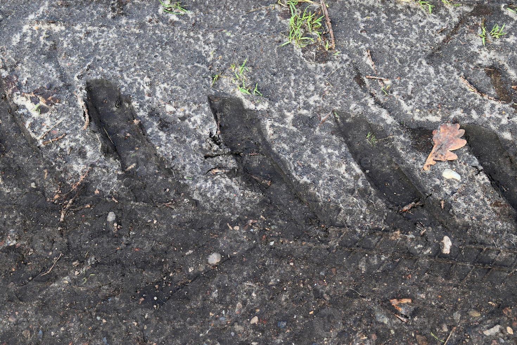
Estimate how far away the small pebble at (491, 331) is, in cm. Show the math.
Opposite edges: (483, 334), (500, 326)
Real size ≈ 10.1 cm
Size in the image = √((500 − 483)² + (334 − 326)²) = 19 px
Focal length ≈ 370 px
Distance from the camera = focal length × real size ÷ size in the image = 370 × 10.1 ÷ 19 = 196.7 cm
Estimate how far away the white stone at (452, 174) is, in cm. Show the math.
Opposite edges: (441, 174), (460, 177)
Real size ≈ 11.2 cm
Size in the image = √((460 − 441)² + (177 − 174)²) = 19 px
Distance from the camera = focal length × real size ÷ size in the image = 370 × 11.2 ÷ 19 = 218.1 cm
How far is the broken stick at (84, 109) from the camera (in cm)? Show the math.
Opposite edges: (75, 91), (85, 129)
Real size ≈ 24.8 cm
Size in the image = √((85 − 75)² + (129 − 91)²) = 39 px
Distance from the camera = focal length × real size ÷ size in the image = 370 × 24.8 ÷ 39 = 235.3 cm
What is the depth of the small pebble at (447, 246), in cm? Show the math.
Opposite edges: (445, 235), (447, 254)
Real size ≈ 10.7 cm
Size in the image = √((447 − 445)² + (254 − 235)²) = 19 px
Distance from the camera = focal length × real size ÷ size in the image = 370 × 10.7 ÷ 19 = 208.4 cm
